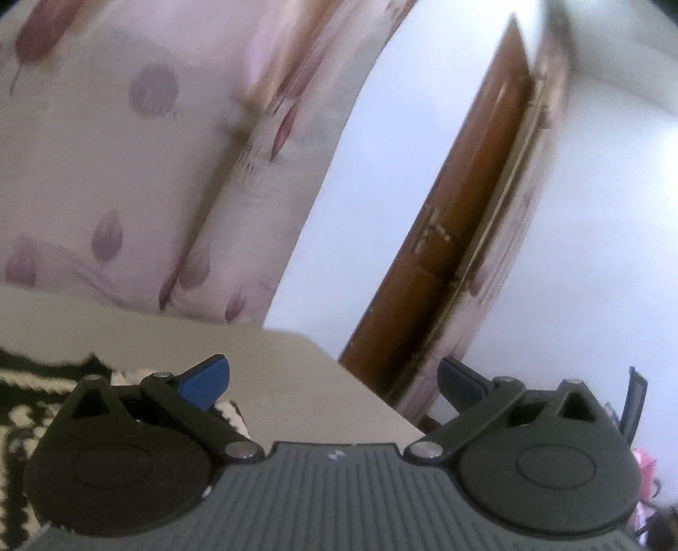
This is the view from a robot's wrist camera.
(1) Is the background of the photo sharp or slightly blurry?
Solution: Slightly blurry
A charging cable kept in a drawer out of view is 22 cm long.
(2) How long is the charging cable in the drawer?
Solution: 22 cm
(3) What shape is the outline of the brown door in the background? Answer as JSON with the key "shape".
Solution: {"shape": "rectangle"}
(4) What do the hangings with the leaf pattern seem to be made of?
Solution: Fabric
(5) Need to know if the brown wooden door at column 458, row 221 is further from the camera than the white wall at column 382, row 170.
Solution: Yes.
